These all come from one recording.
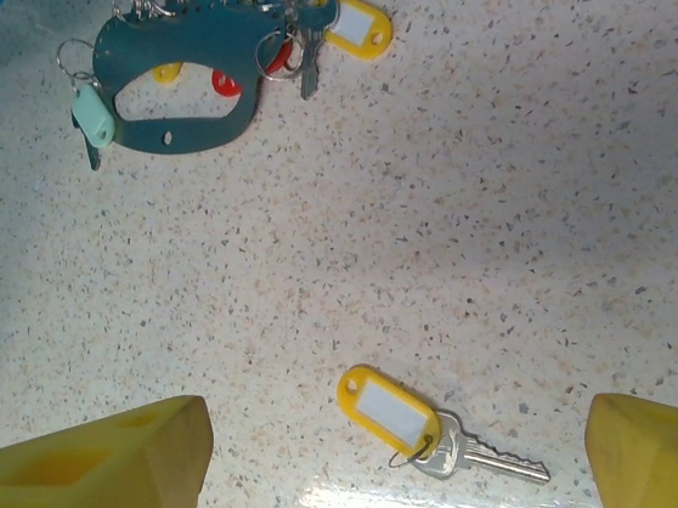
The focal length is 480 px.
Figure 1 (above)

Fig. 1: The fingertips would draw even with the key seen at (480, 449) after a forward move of 2.3 inches.
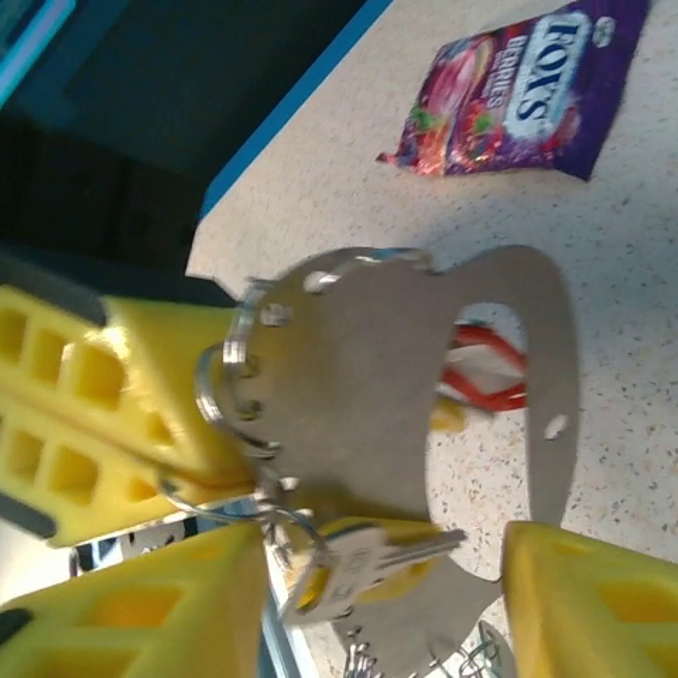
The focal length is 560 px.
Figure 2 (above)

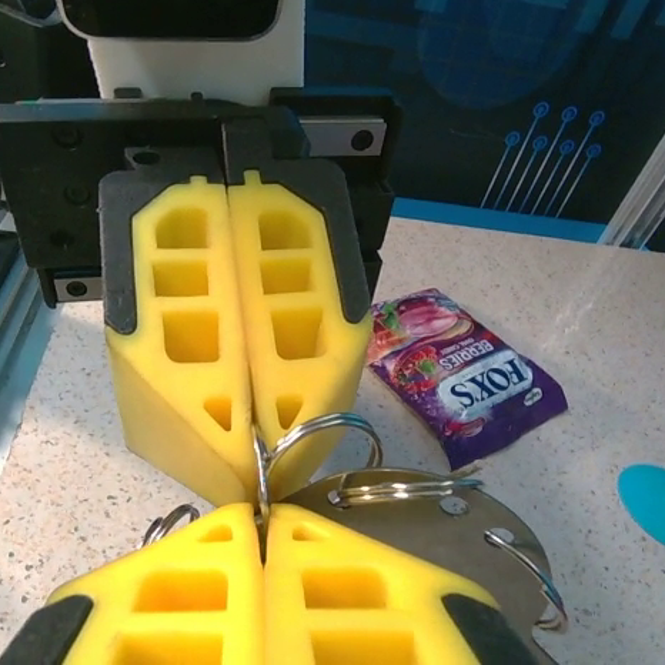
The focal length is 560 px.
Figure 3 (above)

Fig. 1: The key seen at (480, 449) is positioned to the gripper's right.
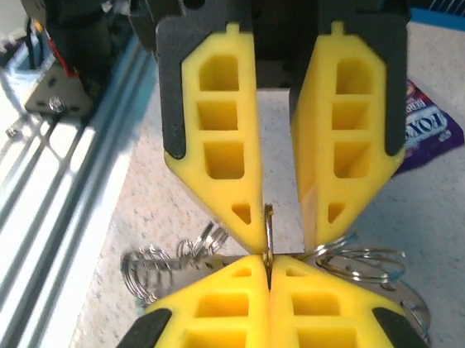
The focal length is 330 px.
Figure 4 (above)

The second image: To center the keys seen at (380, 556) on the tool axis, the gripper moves 0.0 inches left and 0.3 inches down.
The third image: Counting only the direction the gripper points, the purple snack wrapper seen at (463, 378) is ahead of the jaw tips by 11.5 inches.
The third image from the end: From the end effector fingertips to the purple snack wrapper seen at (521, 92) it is 12.9 inches.
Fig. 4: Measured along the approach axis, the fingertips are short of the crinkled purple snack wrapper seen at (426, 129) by 12.1 inches.
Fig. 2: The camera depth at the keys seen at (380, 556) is 4.0 inches.
